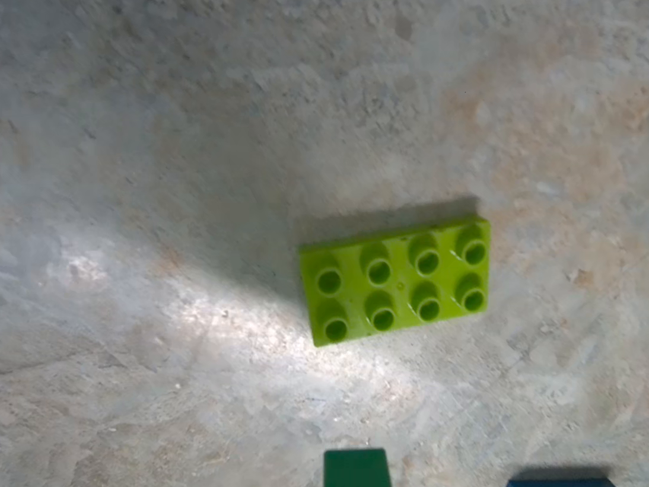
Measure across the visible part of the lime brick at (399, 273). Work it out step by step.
Actual size ≈ 3.2 cm
Edge pixels: (392, 232), (409, 327)
Apparent size = √((409 − 392)² + (327 − 232)²) = 97 px
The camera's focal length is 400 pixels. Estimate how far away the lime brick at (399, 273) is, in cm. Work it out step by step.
Distance from the camera = focal length × actual size / apparent size = 400 × 3.2 / 97 = 13.2 cm
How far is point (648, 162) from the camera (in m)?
0.14
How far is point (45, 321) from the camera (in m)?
0.12
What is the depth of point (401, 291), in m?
0.13
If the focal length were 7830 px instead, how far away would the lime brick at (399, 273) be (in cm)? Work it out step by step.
Distance from the camera = focal length × actual size / apparent size = 7830 × 3.2 / 97 = 258.3 cm
